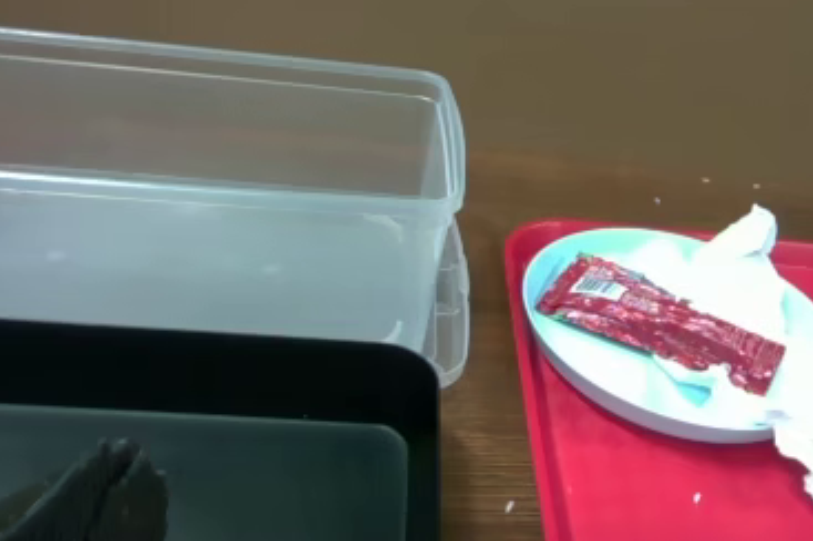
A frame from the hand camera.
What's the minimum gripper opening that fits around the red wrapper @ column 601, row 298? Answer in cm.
3 cm
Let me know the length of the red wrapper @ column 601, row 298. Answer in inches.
5 in
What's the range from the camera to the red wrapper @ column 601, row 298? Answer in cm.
41 cm
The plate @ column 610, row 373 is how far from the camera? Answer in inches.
15 in
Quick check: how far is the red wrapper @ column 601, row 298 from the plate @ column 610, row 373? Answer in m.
0.05 m
